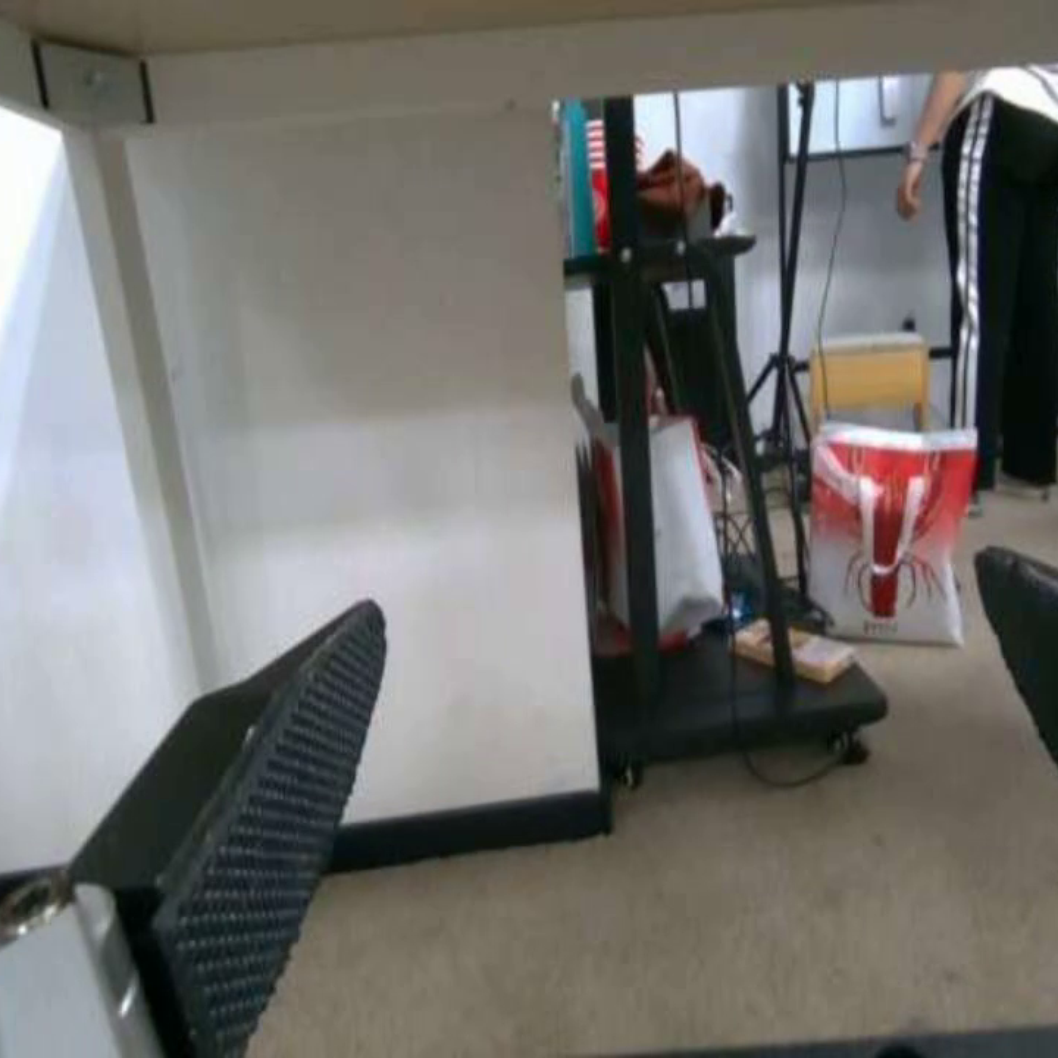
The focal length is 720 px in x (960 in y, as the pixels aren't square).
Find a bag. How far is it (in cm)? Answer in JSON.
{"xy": [892, 490], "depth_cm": 133.8}
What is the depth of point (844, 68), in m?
0.702
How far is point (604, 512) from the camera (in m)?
1.166
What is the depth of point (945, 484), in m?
1.313
